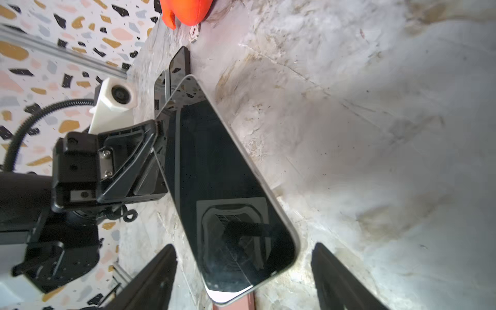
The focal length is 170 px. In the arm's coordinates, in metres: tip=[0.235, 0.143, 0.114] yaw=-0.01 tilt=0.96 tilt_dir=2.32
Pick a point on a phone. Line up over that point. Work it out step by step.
Phone: at (222, 175)
Going straight down, the gripper lands at: (249, 250)
Error right in the image ≈ -0.017 m
Error up in the image ≈ 0.040 m
Image right, in the arm's axes = (cos(yaw), sin(yaw)) = (cos(-0.01), sin(-0.01)) = (1.000, -0.010)
Image up, in the arm's axes = (-sin(yaw), cos(yaw)) = (0.010, 1.000)
Move = error right × image right + error up × image up = -0.017 × (1.000, -0.010) + 0.040 × (0.010, 1.000) = (-0.017, 0.040) m
New position = tip + move = (0.235, 0.143) + (-0.017, 0.040) = (0.218, 0.183) m
Length of the move = √((-0.017)² + 0.040²) = 0.043 m
Lined up before moving (within 0.02 m)? 0.043 ≥ 0.02, so no
